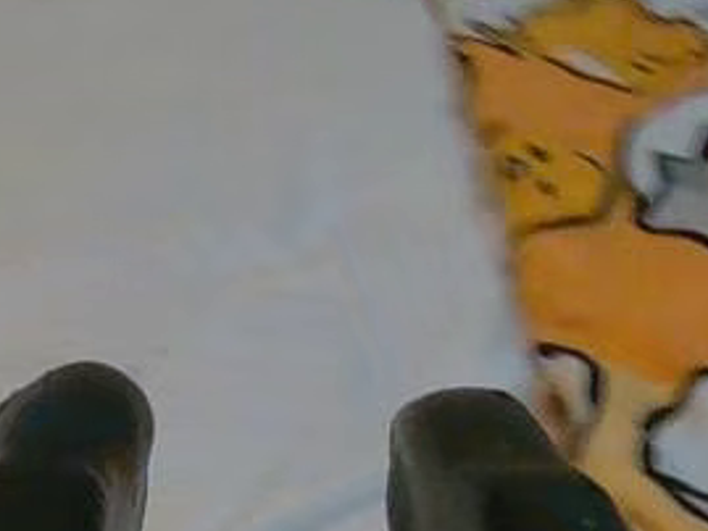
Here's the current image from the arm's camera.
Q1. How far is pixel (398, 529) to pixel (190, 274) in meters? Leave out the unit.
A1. 0.325

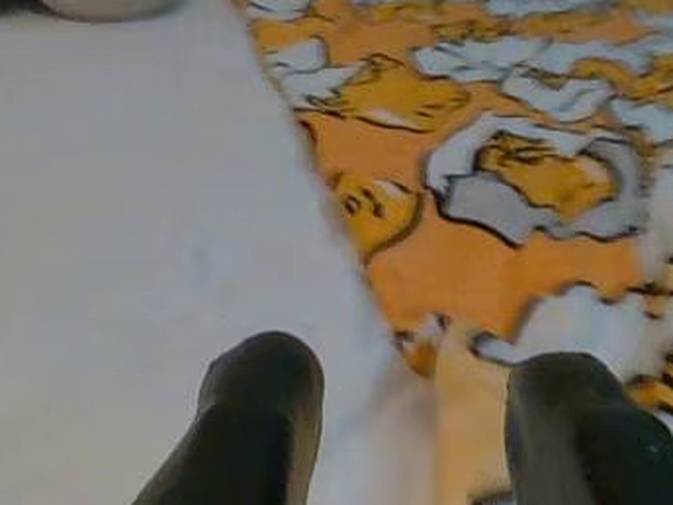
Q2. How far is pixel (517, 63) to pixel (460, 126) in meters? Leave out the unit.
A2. 0.203

